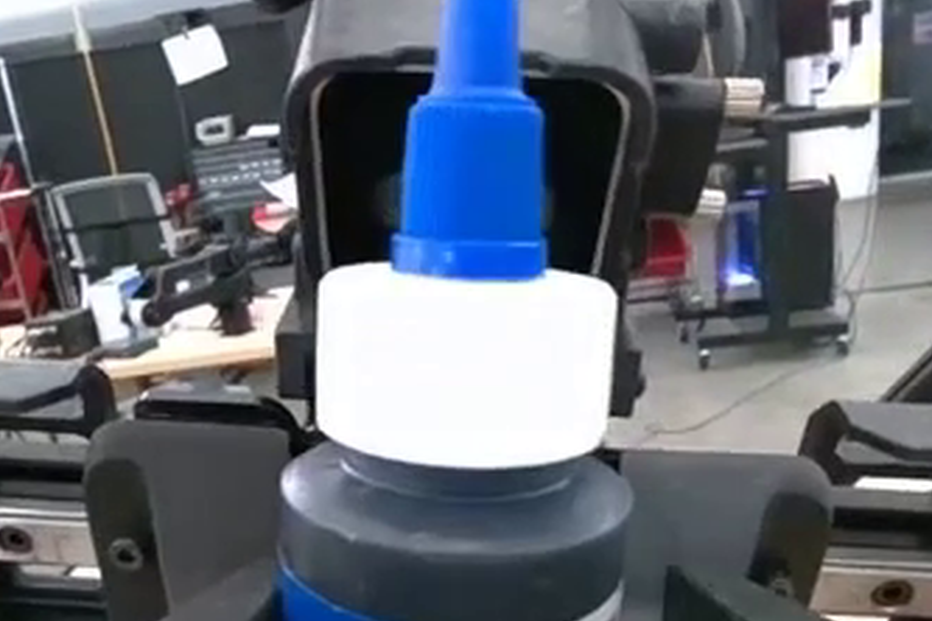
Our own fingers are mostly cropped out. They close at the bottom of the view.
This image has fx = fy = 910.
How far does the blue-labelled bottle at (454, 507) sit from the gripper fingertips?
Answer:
3.1 centimetres
